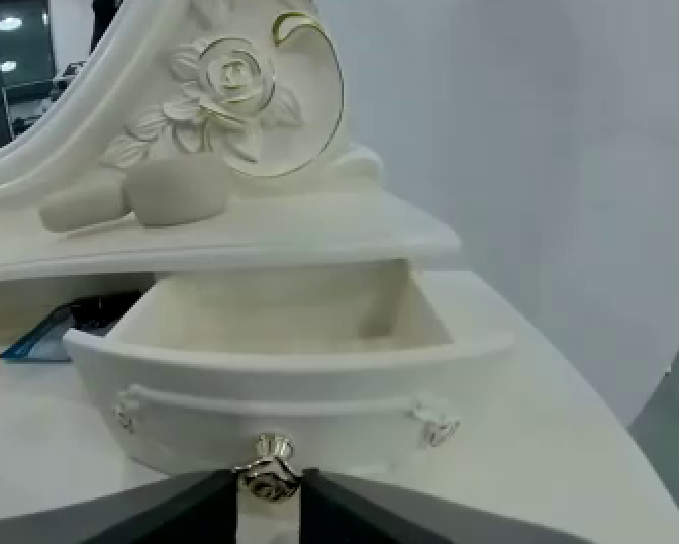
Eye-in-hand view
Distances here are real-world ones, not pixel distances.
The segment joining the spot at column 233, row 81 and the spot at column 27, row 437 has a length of 289 mm.
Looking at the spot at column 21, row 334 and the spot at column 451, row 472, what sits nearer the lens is the spot at column 451, row 472.
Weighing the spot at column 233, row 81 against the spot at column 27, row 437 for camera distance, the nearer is the spot at column 27, row 437.
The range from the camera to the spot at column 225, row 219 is 191 mm.
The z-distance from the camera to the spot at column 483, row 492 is 122 mm.
